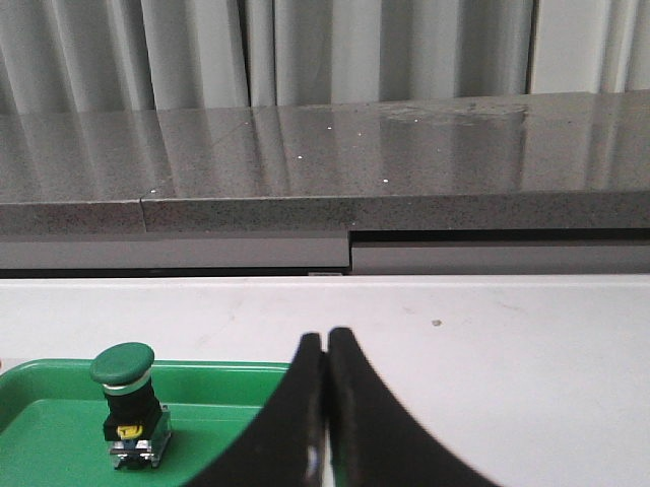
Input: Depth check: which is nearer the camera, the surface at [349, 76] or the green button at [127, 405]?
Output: the green button at [127, 405]
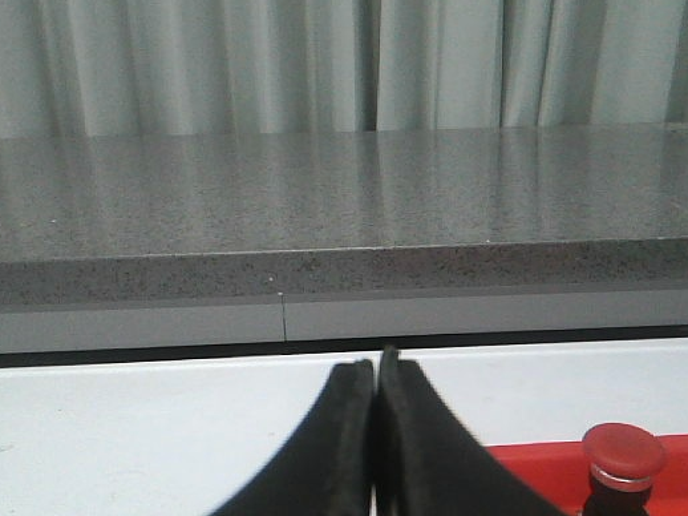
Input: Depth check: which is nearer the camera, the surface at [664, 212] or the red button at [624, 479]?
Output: the red button at [624, 479]
